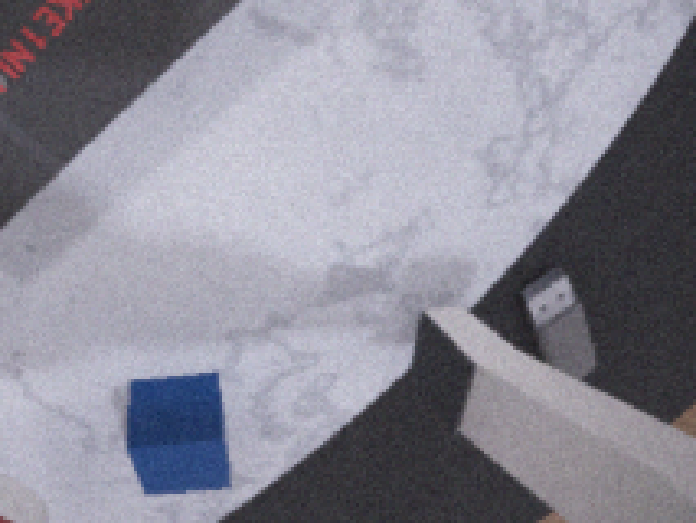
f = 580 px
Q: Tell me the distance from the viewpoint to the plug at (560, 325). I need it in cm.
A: 15.0
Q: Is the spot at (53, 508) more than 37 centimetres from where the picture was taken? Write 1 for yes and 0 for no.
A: 0
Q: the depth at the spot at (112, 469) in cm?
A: 15.9
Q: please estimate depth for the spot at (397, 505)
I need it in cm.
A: 21.4
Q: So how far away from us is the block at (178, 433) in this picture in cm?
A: 12.5
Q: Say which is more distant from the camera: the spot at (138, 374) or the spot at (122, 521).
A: spot at (122, 521)
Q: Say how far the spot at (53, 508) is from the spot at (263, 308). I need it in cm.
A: 11.5
